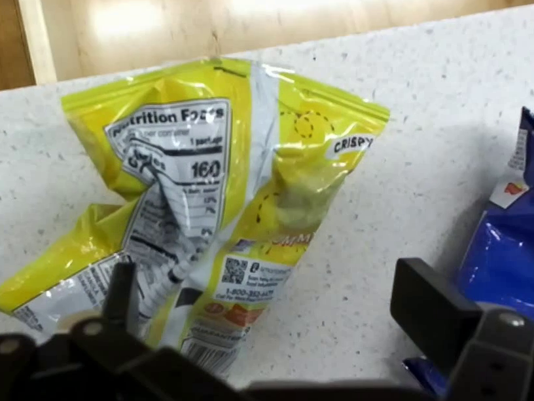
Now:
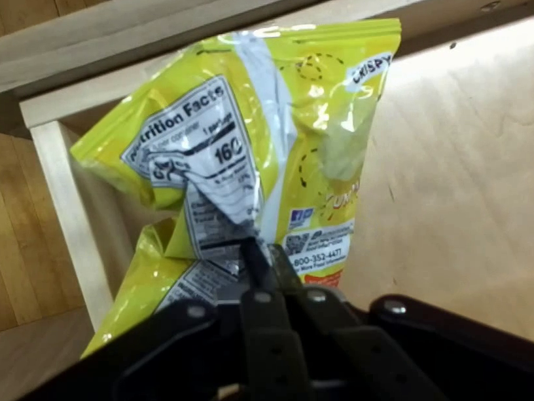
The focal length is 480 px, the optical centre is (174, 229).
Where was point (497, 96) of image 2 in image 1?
out of view
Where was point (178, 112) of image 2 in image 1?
moved
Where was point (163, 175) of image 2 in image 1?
moved
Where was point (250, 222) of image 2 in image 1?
moved
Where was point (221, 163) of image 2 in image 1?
moved
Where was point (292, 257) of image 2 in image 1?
moved
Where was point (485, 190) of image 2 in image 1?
out of view
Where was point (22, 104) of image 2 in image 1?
out of view
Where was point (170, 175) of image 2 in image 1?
moved
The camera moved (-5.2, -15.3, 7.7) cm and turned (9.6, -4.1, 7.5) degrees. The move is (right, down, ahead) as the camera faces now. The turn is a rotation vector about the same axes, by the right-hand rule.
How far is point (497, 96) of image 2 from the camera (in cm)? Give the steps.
In image 1: out of view, so can't triangulate
Depth ≈ 27.7 cm
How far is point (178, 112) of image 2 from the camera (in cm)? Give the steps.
In image 1: it moved, so can't triangulate
Depth ≈ 15.0 cm
